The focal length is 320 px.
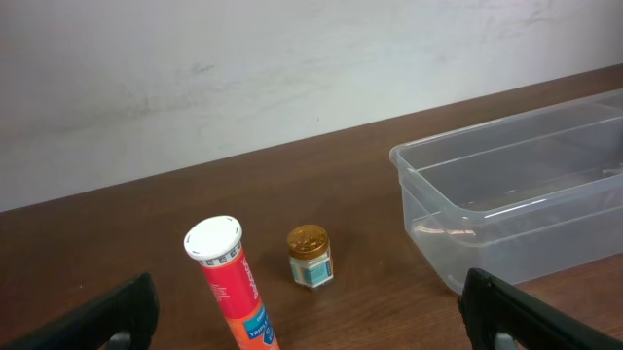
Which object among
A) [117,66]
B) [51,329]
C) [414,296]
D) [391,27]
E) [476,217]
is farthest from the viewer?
[391,27]

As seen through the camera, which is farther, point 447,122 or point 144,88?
point 447,122

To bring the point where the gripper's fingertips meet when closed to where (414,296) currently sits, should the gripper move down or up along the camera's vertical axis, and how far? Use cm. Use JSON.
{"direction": "down", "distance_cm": 7.5}

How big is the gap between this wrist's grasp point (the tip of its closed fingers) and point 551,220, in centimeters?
22.4

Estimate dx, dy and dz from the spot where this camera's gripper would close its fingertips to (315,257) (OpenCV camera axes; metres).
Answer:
(0.004, 0.040, 0.192)

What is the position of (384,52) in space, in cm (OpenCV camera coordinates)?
(13.5, -23.2, 59.5)

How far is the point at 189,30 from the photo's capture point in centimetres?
50.9

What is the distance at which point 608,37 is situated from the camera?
0.688m

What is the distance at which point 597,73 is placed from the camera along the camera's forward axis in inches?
26.95

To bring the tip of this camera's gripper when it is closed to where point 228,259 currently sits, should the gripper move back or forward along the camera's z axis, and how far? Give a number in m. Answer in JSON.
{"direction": "forward", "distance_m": 0.079}

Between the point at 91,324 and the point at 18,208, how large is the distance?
70.8 centimetres

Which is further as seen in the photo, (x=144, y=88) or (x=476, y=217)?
(x=144, y=88)

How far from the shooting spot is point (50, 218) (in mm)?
522

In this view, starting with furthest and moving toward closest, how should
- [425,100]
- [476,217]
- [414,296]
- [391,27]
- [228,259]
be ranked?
[425,100]
[391,27]
[414,296]
[476,217]
[228,259]

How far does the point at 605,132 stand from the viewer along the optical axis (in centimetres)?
35.2

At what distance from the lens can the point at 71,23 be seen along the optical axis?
0.471 meters

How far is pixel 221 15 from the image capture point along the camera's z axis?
0.509 m

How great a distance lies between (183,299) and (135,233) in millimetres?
174

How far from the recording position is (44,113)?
1.692 feet

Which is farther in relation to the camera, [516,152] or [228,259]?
[516,152]

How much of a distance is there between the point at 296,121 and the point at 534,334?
0.575m

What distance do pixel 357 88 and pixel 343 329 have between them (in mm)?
465

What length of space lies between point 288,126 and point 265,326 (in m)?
0.451

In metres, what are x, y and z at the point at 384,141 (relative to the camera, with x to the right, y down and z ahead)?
(0.128, -0.061, 0.566)

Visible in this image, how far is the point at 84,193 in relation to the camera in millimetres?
582

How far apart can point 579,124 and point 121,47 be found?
0.634 meters

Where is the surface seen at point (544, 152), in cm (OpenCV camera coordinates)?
(26.1, -2.6, 35.2)
